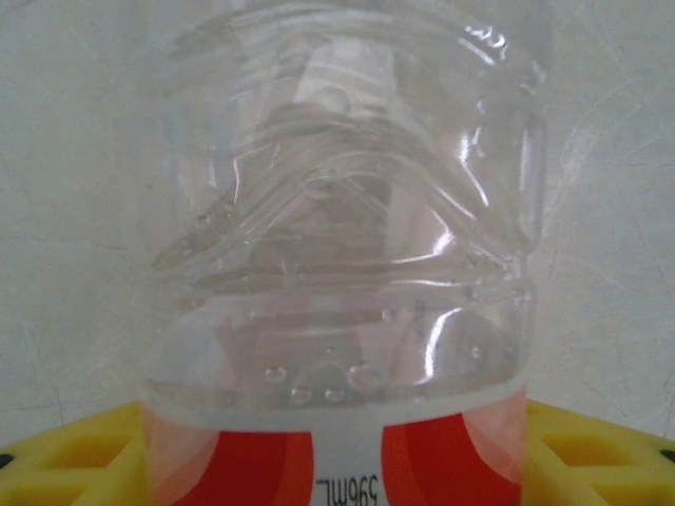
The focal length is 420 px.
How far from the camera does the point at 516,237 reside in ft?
0.378

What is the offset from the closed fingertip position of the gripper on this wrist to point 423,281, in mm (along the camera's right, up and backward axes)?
(24, 28, -19)

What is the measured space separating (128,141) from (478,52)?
9.1 cm

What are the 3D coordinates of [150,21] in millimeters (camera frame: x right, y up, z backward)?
(-42, 54, -95)

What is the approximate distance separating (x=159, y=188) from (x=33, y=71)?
0.037m

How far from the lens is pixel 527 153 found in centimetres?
11.3

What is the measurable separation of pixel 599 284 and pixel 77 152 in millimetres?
145

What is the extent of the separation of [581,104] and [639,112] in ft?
0.061

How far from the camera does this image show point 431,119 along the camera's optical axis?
0.108m

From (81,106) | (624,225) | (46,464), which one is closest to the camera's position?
(46,464)

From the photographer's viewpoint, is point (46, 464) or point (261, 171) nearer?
point (46, 464)

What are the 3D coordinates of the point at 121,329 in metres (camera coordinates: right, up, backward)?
(-0.052, -0.019, -0.102)

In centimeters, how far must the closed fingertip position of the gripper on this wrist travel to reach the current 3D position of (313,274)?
3.4

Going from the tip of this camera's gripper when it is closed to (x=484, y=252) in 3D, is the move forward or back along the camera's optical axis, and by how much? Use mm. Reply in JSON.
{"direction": "forward", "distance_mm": 22}

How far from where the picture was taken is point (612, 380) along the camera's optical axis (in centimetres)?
12.7

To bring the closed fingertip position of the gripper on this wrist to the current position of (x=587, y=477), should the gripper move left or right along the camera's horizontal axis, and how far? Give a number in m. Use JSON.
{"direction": "right", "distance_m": 0.035}

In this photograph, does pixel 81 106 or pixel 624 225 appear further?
pixel 624 225

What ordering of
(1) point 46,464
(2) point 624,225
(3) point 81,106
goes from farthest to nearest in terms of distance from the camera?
1. (2) point 624,225
2. (3) point 81,106
3. (1) point 46,464

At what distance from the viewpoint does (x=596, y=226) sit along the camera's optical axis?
0.119 meters

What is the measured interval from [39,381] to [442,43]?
132 millimetres

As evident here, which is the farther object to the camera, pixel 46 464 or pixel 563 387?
pixel 563 387

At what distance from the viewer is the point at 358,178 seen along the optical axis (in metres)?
0.106

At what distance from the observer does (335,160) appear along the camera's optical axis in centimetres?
10.5

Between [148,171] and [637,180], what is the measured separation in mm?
135

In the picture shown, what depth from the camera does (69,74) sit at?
94 millimetres

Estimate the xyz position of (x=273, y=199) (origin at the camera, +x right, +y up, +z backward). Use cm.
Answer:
(-1.4, 1.4, -10.4)

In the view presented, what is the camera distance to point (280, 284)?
0.106 metres
